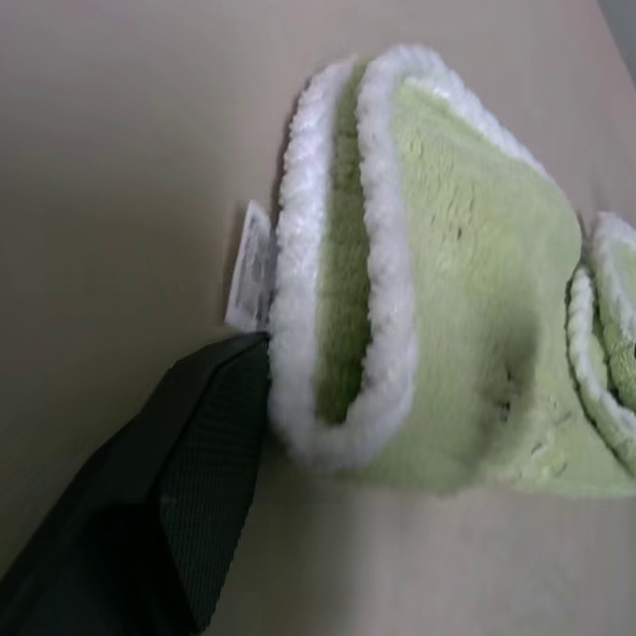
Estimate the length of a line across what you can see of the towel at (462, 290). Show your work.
True size ≈ 9.8 cm
Edge pixels: (462, 83), (462, 485)
Size in pixels = 485 − 83 = 402 px
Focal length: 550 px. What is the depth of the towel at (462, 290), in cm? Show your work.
Distance from the camera = focal length × true size ÷ size in pixels = 550 × 9.8 ÷ 402 = 13.4 cm
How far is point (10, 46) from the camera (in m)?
0.072
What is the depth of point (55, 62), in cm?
7.6
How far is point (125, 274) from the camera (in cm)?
7.9
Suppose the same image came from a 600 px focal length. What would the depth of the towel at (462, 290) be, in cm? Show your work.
Distance from the camera = focal length × true size ÷ size in pixels = 600 × 9.8 ÷ 402 = 14.6 cm
